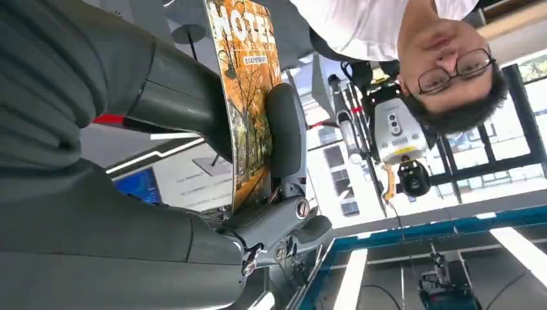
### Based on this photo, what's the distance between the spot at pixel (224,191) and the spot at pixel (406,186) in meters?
4.44m

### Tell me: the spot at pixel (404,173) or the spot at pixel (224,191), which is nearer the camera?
The spot at pixel (404,173)

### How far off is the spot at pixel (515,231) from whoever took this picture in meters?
2.83m

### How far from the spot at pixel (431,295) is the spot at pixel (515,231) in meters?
1.93m

